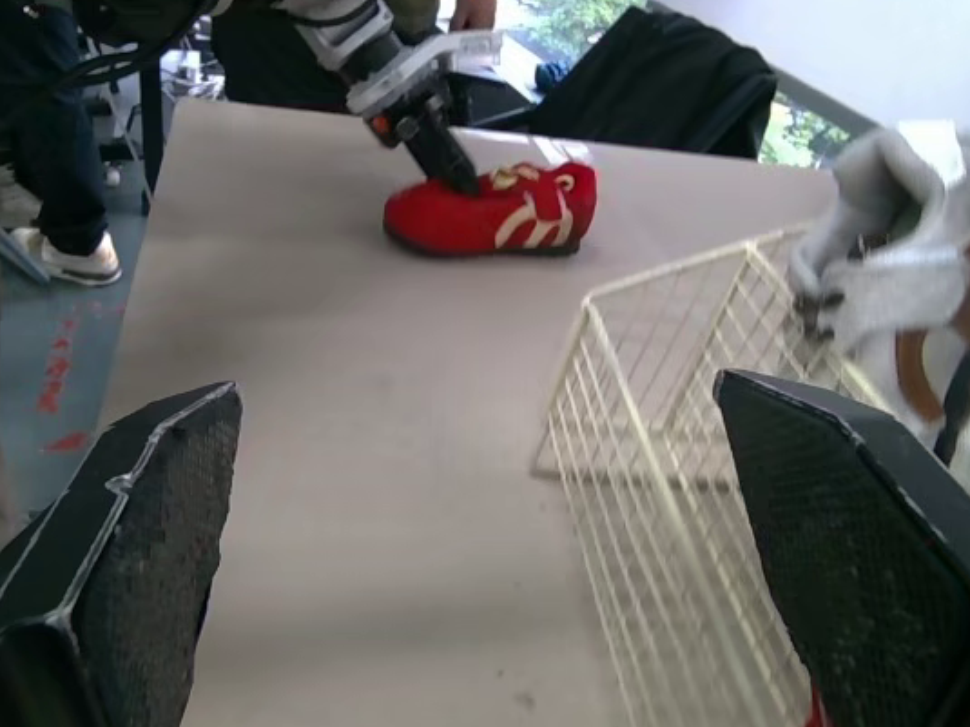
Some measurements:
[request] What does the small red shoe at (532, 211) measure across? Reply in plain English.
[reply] Maybe 5.6 centimetres.
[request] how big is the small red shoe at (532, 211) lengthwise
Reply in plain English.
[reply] Somewhere around 14.7 centimetres.
